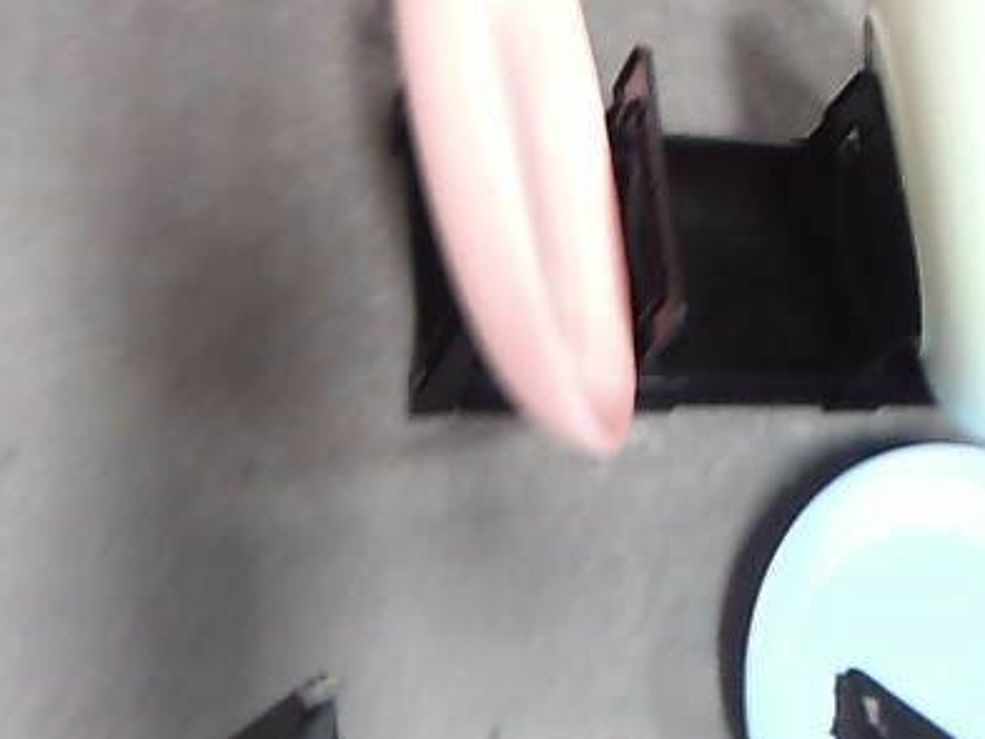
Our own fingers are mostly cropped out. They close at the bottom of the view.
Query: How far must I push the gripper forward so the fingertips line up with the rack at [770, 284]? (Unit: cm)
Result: 35.0 cm forward.
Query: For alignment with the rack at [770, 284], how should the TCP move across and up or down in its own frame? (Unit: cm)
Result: The gripper should go 7.3 cm right and 3.2 cm down.
